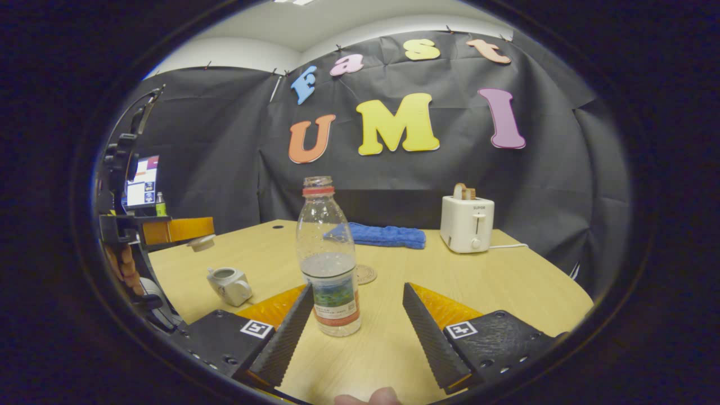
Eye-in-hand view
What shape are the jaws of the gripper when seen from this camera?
They look like tapering wedges, roughly triangular.
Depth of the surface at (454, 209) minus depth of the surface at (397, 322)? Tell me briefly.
24.4 cm farther.
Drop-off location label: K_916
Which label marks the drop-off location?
K_916
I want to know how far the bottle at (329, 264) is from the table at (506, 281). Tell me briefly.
Straight line: 35.9 cm.
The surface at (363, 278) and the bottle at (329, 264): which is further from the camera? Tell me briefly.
Farther: the surface at (363, 278)
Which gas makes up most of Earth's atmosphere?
Nitrogen makes up most of Earth's atmosphere.
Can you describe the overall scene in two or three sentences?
A gripper with black and orange jaws faces a light wooden table holding a clear plastic bottle, a white toaster, a folded blue cloth and a small pale container. Behind the table hangs a black backdrop decorated with large colourful letters. The view is a round, wide-angle one with dark edges.
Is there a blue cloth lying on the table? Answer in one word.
Yes
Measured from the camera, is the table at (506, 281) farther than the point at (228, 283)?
yes
